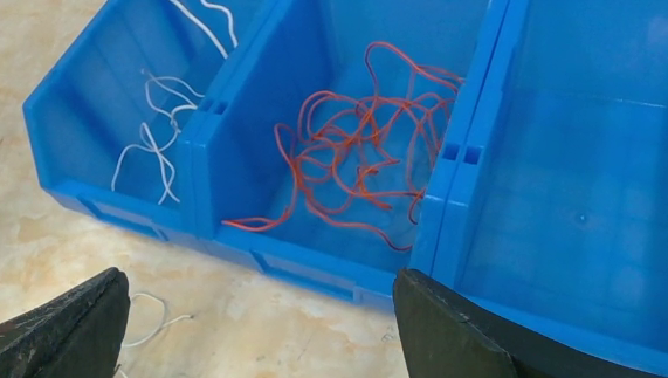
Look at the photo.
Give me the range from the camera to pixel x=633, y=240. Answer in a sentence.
The distance between the lens and pixel x=633, y=240 is 34.9 cm.
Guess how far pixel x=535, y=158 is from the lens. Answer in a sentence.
The camera is separated from pixel x=535, y=158 by 39.3 cm.
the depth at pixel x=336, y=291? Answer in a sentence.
The camera is separated from pixel x=336, y=291 by 32.8 cm.
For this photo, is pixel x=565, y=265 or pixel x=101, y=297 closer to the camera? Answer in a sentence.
Pixel x=565, y=265 and pixel x=101, y=297 differ in depth, and the closer of them is pixel x=101, y=297.
